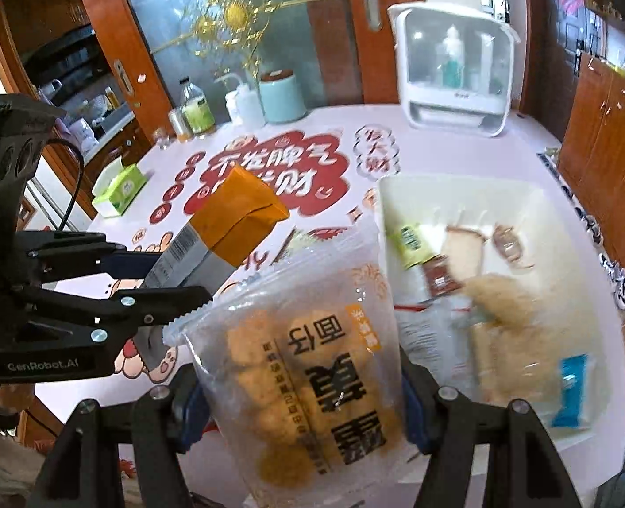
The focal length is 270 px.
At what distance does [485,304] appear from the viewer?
0.236m

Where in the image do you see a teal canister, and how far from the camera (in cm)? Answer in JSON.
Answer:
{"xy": [280, 93], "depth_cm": 57.7}

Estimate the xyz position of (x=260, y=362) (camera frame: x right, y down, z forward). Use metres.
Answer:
(-0.017, 0.035, 0.083)

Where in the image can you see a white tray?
[537,201]

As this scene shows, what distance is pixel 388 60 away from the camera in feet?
1.812

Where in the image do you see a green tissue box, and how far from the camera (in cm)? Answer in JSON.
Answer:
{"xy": [118, 188], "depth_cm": 52.3}

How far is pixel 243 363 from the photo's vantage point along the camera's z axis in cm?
8.3

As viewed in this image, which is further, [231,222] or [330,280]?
[231,222]

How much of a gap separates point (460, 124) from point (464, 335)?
0.493 m

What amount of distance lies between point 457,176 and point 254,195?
272 millimetres

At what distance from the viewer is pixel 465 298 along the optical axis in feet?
0.831

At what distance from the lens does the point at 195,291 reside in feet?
0.405

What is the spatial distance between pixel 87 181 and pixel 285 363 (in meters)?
1.547

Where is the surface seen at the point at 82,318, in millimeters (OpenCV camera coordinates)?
(-89, 24, 74)

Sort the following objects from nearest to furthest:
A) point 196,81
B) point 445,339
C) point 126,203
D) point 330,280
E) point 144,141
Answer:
point 330,280 < point 445,339 < point 126,203 < point 196,81 < point 144,141

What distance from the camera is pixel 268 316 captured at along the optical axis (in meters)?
0.090

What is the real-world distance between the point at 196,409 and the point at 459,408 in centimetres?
8.4

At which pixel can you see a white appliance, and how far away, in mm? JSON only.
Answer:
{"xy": [453, 73], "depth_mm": 424}

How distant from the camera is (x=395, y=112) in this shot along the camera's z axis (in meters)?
0.601

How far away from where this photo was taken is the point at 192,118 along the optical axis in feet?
2.140

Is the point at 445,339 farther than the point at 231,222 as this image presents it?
Yes
